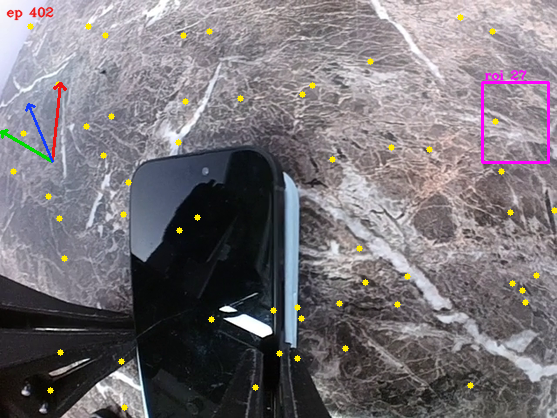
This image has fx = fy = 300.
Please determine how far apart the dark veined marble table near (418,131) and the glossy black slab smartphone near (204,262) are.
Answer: 9.4 cm.
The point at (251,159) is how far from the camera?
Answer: 10.0 cm.
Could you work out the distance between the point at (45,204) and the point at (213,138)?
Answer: 17.0 cm.
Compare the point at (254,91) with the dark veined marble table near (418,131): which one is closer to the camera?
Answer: The dark veined marble table near (418,131).
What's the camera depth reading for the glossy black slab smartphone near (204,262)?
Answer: 10.5 cm.
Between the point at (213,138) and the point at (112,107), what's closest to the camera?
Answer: The point at (213,138).
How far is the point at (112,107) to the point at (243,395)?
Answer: 18.6 cm.
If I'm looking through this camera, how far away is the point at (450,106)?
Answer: 9.7 cm.
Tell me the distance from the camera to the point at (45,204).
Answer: 19.6 cm.
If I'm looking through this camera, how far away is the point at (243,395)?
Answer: 6.6 cm.
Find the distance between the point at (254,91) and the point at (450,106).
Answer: 8.6 cm.
